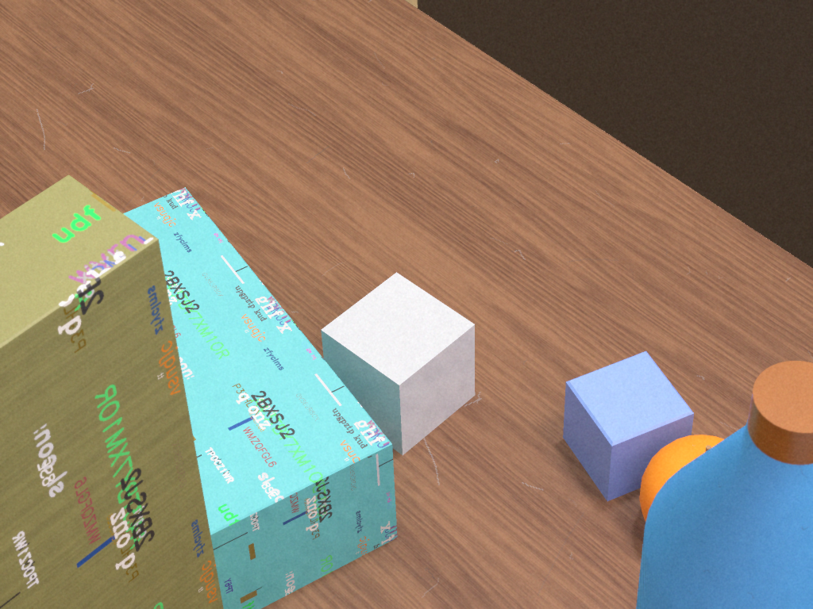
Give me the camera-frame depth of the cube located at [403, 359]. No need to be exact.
94 centimeters.
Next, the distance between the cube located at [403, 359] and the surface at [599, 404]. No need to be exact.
10 centimeters.
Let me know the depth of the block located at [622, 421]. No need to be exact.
92 centimeters.
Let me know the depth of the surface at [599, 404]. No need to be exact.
93 centimeters.
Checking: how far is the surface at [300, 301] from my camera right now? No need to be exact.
105 centimeters.
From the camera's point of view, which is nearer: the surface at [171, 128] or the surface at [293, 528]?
The surface at [293, 528].
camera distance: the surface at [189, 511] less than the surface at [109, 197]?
Yes.
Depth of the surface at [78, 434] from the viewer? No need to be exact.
69 centimeters.
